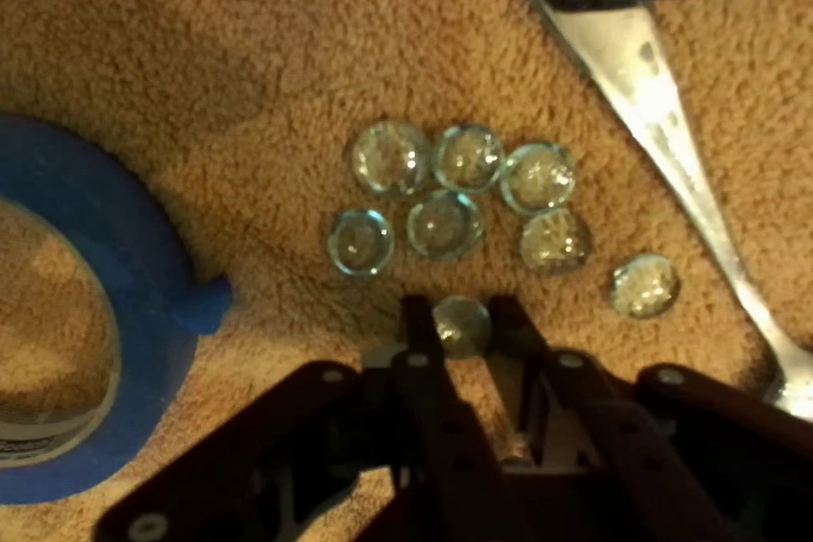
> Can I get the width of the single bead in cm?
1.8
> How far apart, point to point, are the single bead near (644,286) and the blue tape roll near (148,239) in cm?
13.3
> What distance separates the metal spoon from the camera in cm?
15.0
